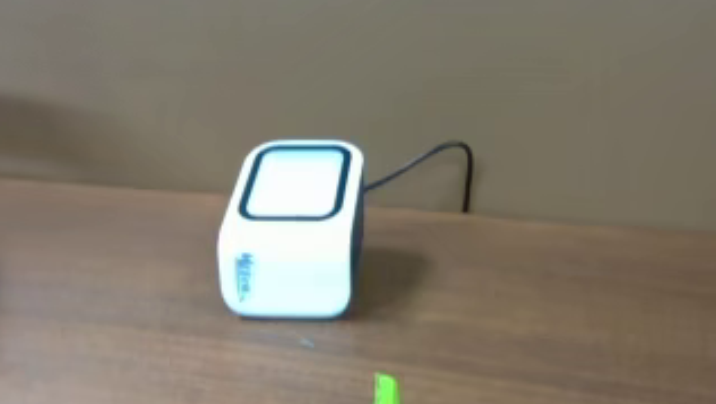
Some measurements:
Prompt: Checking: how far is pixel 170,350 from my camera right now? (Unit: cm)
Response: about 47.2 cm

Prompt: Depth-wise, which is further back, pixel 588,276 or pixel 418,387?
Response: pixel 588,276

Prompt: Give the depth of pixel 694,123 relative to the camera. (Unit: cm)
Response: about 55.3 cm

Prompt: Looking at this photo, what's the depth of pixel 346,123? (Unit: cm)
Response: about 64.8 cm

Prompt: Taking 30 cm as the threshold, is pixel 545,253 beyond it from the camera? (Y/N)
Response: Y

